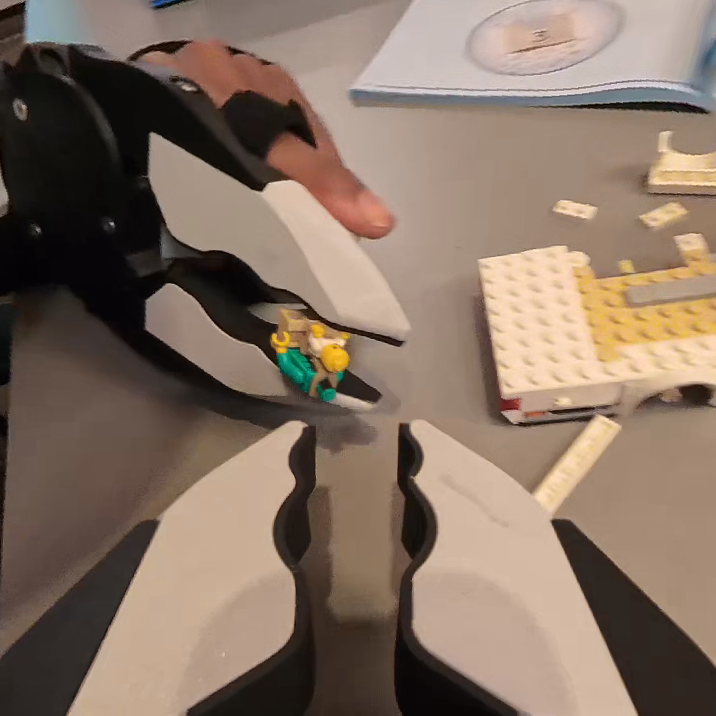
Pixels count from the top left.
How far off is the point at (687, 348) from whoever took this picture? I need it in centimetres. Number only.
17.7

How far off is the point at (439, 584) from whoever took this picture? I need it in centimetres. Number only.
7.6

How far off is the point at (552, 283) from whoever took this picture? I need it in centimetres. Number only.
20.3

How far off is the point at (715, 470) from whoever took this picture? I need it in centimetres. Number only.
16.9

